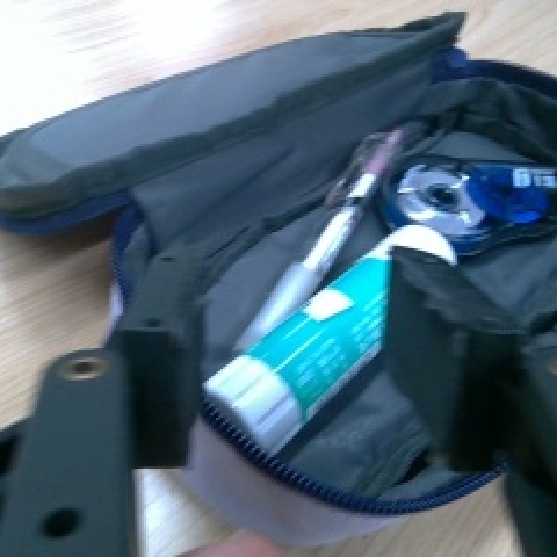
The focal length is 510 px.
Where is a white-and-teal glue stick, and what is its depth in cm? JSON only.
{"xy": [275, 386], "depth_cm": 12.3}
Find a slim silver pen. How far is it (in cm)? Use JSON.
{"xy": [302, 277], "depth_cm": 16.8}
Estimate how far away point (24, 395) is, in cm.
15.8
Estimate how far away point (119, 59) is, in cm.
29.1
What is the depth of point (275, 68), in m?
0.223
